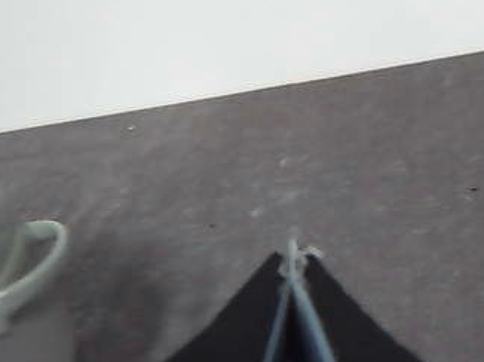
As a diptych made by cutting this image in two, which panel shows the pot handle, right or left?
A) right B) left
B)

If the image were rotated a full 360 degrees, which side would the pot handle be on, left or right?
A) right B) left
B)

